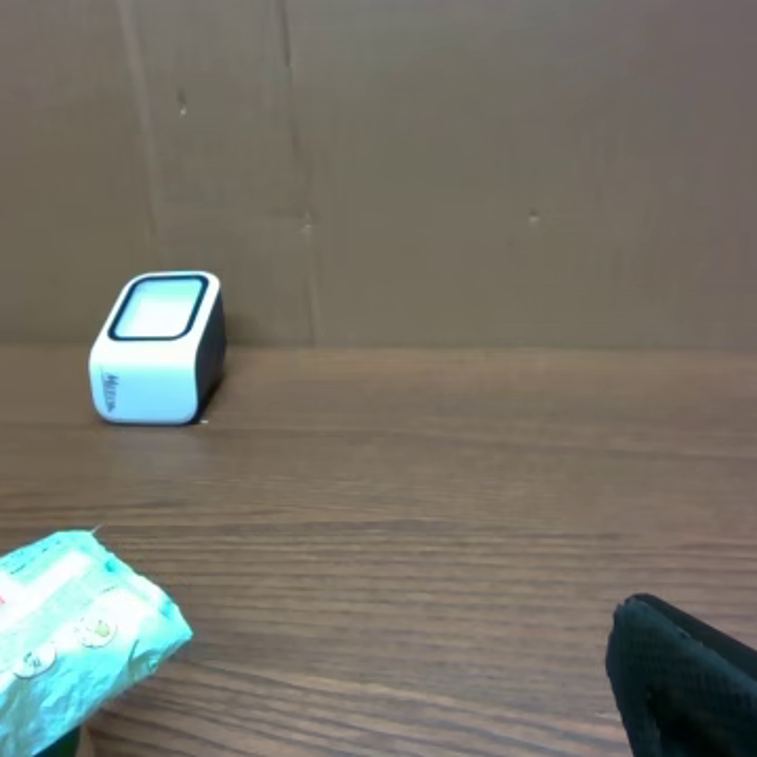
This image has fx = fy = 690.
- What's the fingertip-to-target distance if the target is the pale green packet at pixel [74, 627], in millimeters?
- 139 millimeters
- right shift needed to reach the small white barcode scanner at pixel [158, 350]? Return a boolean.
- false
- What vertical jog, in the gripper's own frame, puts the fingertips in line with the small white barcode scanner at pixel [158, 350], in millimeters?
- down 127 millimeters
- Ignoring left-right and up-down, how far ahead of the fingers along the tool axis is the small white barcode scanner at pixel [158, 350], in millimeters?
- 410 millimeters
